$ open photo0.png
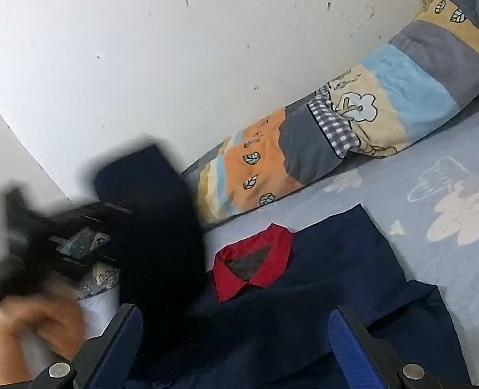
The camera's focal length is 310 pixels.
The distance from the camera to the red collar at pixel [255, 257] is 613 millimeters.
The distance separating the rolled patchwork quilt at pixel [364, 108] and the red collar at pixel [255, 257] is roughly 439 millimeters.
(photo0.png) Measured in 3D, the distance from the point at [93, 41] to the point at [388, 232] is 1333 millimeters.
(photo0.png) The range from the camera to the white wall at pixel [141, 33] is 1112 millimeters.
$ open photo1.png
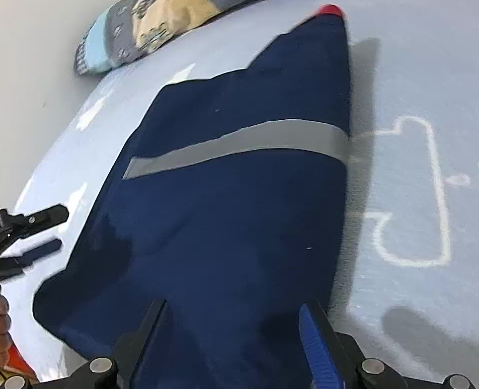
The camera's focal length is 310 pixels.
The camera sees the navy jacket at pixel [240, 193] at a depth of 198 millimeters.
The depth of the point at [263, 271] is 158 millimeters.
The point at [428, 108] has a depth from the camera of 214 millimeters.
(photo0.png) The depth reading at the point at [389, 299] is 340 millimeters.
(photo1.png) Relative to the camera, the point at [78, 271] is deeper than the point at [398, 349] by 125 millimeters.
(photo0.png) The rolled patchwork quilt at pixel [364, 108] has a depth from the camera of 674 millimeters.
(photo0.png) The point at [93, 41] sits 1115 millimeters from the camera.
